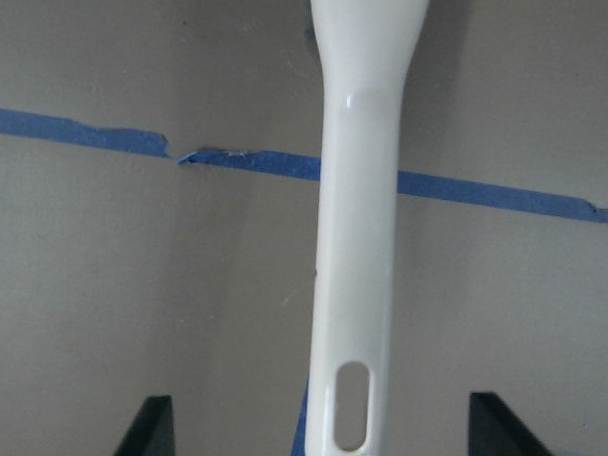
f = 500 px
**How far apart sideways are the gripper tips and the white brush handle, and in what direction in meters?**
Right: 0.013 m

**What's the vertical misalignment between the gripper heading and the white brush handle, seen in the wrist cam?
(a) down: 0.120 m
(b) up: 0.120 m**
(b)

